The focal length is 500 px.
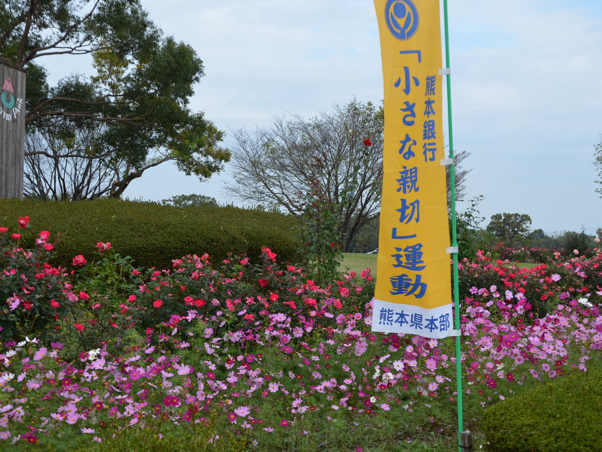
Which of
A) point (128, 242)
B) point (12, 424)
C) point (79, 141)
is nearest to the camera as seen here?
point (12, 424)

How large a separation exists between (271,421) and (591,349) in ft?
10.8

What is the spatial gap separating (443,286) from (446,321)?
0.23 m

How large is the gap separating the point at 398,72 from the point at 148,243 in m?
5.30

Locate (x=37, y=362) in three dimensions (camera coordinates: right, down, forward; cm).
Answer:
(-186, 96, 352)

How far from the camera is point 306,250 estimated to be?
6699mm

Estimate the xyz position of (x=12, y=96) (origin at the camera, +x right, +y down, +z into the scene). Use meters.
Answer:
(-6.21, -2.79, 10.74)

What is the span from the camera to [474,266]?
22.0ft

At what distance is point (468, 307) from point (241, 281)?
2611mm

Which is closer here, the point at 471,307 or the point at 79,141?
the point at 471,307

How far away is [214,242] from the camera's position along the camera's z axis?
8145 mm

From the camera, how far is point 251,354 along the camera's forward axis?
4.04m

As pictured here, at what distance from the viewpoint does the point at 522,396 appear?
10.9 feet

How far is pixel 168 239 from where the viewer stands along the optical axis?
7.69 meters

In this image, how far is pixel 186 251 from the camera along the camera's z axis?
775cm

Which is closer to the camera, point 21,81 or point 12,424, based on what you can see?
point 12,424

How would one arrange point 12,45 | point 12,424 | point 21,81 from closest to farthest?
1. point 12,424
2. point 21,81
3. point 12,45

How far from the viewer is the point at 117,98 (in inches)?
719

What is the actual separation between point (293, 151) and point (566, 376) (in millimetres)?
15430

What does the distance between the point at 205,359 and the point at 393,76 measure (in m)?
2.69

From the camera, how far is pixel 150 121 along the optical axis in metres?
18.4

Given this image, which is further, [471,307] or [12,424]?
[471,307]

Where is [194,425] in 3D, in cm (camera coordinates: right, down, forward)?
(-61, 115, 287)
